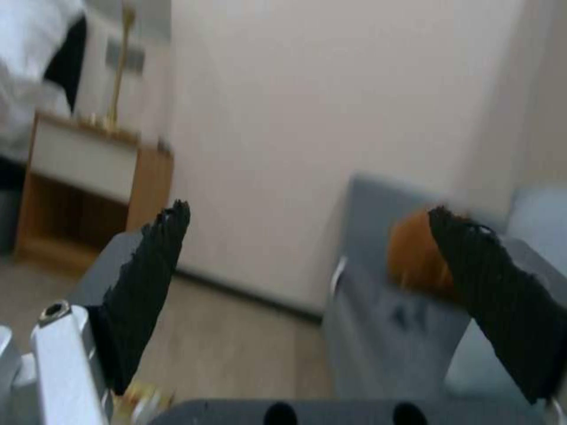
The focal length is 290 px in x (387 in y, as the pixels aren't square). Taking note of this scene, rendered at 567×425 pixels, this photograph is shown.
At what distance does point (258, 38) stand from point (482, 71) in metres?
1.072

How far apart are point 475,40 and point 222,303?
4.931 ft

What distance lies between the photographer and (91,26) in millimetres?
1336

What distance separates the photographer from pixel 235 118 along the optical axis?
136.5 centimetres

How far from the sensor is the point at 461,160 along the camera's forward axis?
1365 mm

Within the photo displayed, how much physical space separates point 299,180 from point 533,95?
1.154 metres

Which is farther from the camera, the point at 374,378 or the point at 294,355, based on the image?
the point at 294,355

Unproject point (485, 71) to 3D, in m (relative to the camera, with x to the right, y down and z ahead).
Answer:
(0.961, -0.513, 1.358)

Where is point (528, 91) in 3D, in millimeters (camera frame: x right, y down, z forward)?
(1166, -440, 1360)

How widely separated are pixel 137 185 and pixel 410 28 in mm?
1320

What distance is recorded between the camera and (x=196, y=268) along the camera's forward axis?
1.381m

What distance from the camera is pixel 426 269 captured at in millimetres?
864

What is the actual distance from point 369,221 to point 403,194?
0.548 feet

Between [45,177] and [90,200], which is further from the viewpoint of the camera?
[90,200]

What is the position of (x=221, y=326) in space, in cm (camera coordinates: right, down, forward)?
(-24.0, 32.5, 110.5)

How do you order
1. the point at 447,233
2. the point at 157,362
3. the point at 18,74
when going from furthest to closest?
the point at 18,74 > the point at 157,362 > the point at 447,233

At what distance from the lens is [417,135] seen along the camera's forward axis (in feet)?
4.477

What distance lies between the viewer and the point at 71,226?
1.260m

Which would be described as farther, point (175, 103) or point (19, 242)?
point (175, 103)

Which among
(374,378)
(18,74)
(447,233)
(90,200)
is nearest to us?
(447,233)

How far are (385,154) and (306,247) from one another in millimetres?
501

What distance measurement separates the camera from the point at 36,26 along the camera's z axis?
1133mm

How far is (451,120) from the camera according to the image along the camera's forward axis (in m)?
1.363
